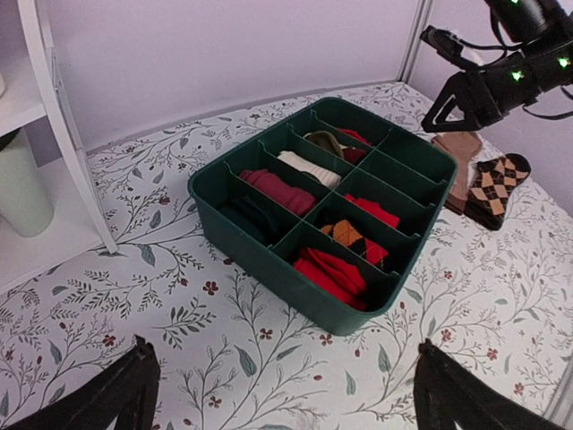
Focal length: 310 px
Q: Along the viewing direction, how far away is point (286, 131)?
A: around 41.3 centimetres
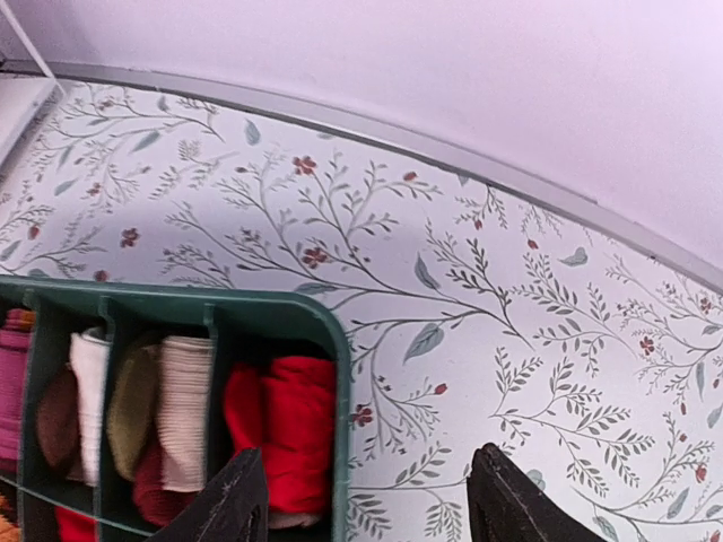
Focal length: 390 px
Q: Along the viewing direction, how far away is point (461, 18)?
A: around 19.9 centimetres
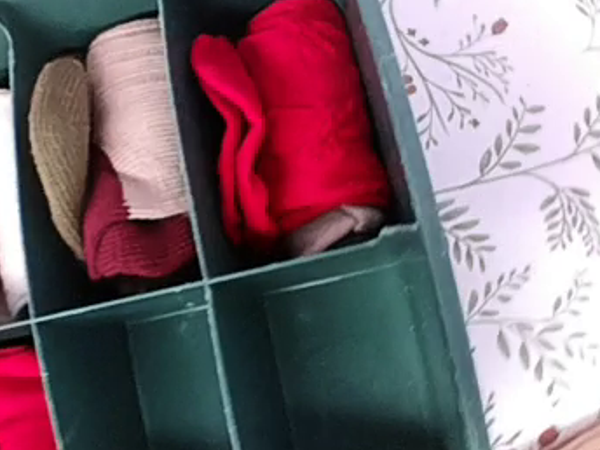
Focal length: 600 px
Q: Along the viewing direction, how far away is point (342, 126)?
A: around 18.7 centimetres
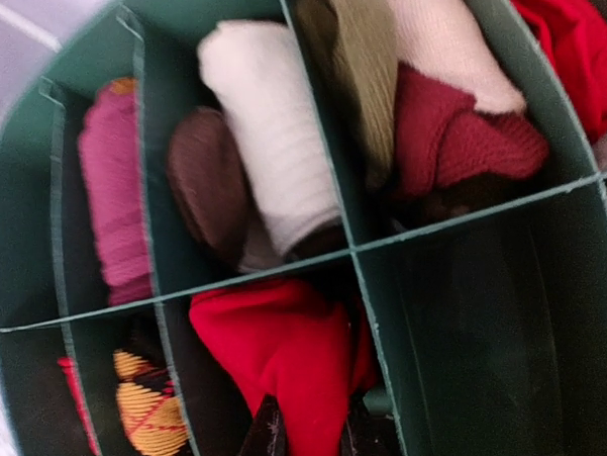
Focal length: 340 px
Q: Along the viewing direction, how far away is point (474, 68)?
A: around 8.7 centimetres
